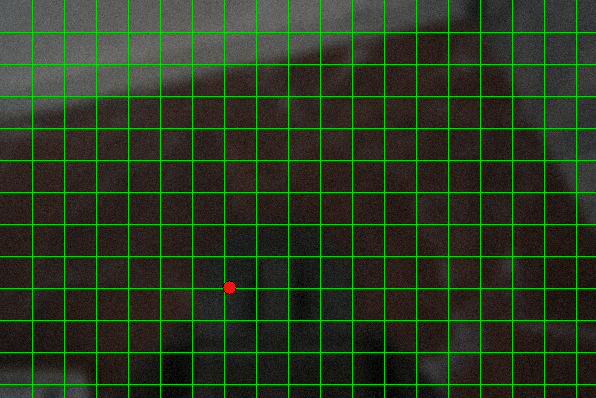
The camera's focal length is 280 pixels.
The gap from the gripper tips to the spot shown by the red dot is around 0.06 m.
